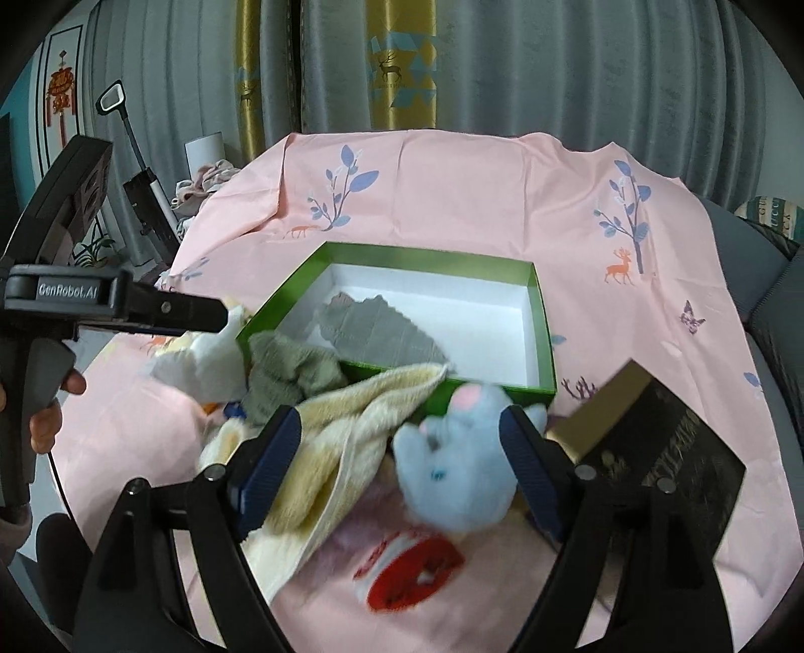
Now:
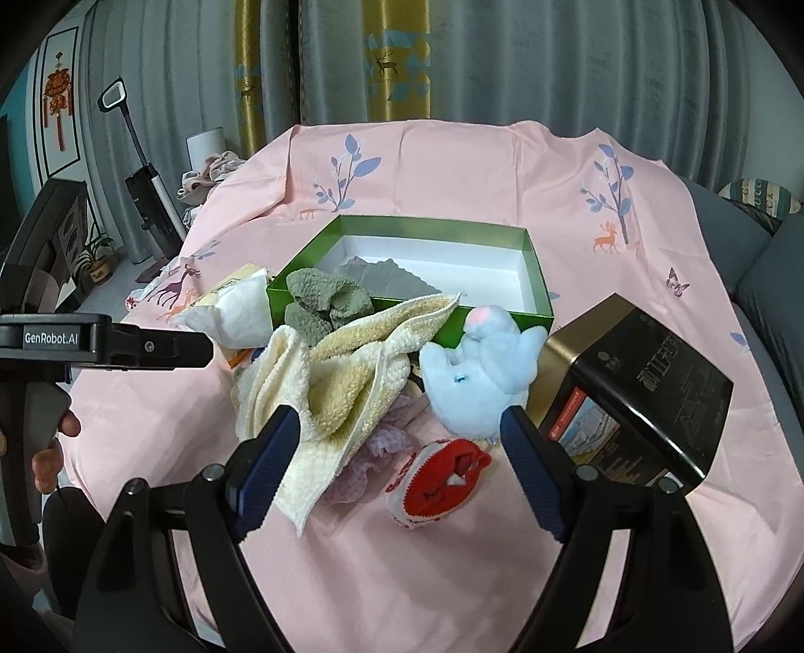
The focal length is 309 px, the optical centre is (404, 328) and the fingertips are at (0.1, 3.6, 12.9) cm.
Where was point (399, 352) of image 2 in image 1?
[371, 435]
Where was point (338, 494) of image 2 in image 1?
[305, 576]
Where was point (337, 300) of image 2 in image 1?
[305, 368]
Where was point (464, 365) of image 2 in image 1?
[445, 454]
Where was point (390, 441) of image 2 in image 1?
[356, 538]
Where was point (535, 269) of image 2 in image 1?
[539, 310]
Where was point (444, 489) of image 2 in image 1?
[412, 586]
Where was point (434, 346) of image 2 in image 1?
[412, 430]
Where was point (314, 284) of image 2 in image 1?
[276, 352]
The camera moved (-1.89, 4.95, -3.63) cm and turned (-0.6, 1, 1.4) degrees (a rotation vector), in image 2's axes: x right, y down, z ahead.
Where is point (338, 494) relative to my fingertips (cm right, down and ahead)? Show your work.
Same point in image 1: (305, 576)
Lens distortion: too large to triangulate
Estimated depth ≈ 17.8 cm
Right of the camera ≈ -4.3 cm
Down from the camera ≈ 10.8 cm
Offset = (right, down, depth) − fingertips = (-4.3, 10.8, 17.8) − (0.1, 3.6, 12.9) = (-4.4, 7.2, 4.9) cm
Between the fingers? no
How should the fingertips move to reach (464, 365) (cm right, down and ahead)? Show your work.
Same point in image 1: (445, 454)
Lens distortion: too large to triangulate
Estimated depth ≈ 21.3 cm
Right of the camera = (x − centre x) × depth / focal length = (464 − 404) × 21.3 / 309 = 4.1 cm
Down from the camera = (y − centre y) × depth / focal length = (365 − 328) × 21.3 / 309 = 2.6 cm
Offset = (right, down, depth) − fingertips = (4.1, 2.6, 21.3) − (0.1, 3.6, 12.9) = (4.0, -1.0, 8.4) cm
Between the fingers? no
